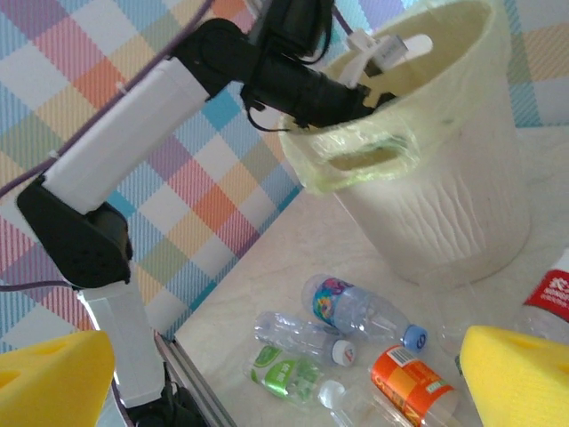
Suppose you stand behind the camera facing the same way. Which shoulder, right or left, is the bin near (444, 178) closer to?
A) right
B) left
A)
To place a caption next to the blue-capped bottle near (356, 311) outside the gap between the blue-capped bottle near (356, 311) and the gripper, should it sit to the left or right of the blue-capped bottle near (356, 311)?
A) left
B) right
B)
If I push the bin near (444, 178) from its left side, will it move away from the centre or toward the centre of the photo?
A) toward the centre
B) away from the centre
B)
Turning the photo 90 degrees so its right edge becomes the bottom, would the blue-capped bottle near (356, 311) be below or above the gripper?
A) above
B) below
B)
